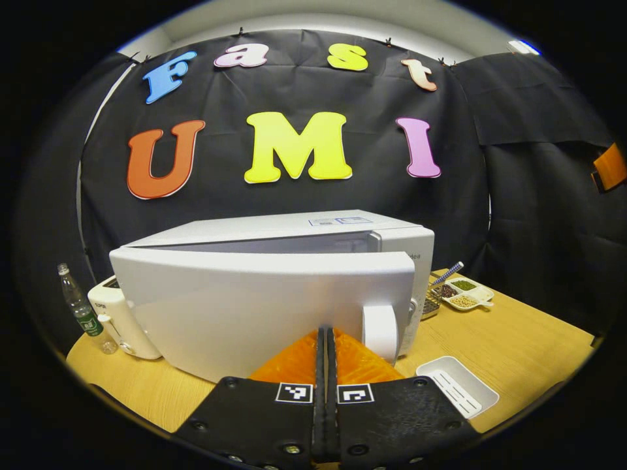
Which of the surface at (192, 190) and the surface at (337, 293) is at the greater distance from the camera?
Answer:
the surface at (192, 190)
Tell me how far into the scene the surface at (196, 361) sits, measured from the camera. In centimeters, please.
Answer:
14.5 cm
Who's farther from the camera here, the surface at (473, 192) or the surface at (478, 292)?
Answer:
the surface at (473, 192)
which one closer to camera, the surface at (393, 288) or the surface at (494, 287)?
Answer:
the surface at (393, 288)
